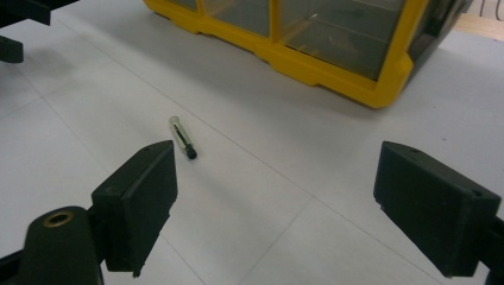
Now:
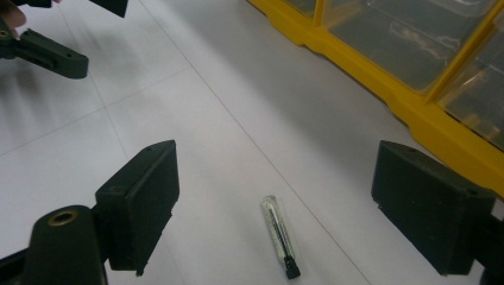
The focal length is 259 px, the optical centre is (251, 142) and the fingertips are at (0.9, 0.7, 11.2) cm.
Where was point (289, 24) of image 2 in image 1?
[184, 19]
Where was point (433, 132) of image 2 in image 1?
[282, 60]
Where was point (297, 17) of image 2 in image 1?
[190, 13]
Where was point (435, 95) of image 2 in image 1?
[275, 36]
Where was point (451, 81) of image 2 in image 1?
[280, 23]
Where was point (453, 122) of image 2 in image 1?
[292, 51]
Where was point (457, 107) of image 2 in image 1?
[294, 42]
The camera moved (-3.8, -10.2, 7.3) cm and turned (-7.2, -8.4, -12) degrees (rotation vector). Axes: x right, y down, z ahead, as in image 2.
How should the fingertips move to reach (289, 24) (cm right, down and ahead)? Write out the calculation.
In image 1: (184, 19)
Lens distortion: small
Without the rotation = (184, 19) rotated by (7.2, 8.4, 12) degrees = (251, -29)
Parallax in y = -29 - 24 = -53 px
Pixels from centre = -29 - 142 = -171 px
Depth = (focal length × move down - pixels from centre × move ahead) / parallax = (259 × (-10.2) - (-171) × 7.3) / (-53) = (-2641.8 - (-1248.3)) / (-53) = -1393.5 / (-53) = 26.3 cm
Right of the camera = (x - centre x) × depth / focal length = (289 - 251) × 26.3 / 259 = 3.9 cm
Down from the camera = (y - centre y) × depth / focal length = (24 - 142) × 26.3 / 259 = -12.0 cm
Offset = (right, down, depth) - fingertips = (3.9, -12.0, 26.3) - (0.9, 0.7, 11.2) = (3.0, -12.7, 15.1) cm
Between the fingers? no
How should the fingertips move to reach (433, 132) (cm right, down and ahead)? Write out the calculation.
In image 1: (282, 60)
Lens distortion: small
Without the rotation = (282, 60) rotated by (7.2, 8.4, 12) degrees = (345, 32)
Parallax in y = 32 - 132 = -100 px
Pixels from centre = 32 - 142 = -110 px
Depth = (focal length × move down - pixels from centre × move ahead) / parallax = (259 × (-10.2) - (-110) × 7.3) / (-100) = (-2641.8 - (-803)) / (-100) = -1838.8 / (-100) = 18.4 cm
Right of the camera = (x - centre x) × depth / focal length = (433 - 251) × 18.4 / 259 = 12.9 cm
Down from the camera = (y - centre y) × depth / focal length = (132 - 142) × 18.4 / 259 = -0.7 cm
Offset = (right, down, depth) - fingertips = (12.9, -0.7, 18.4) - (0.9, 0.7, 11.2) = (12.0, -1.4, 7.2) cm
Between the fingers? no
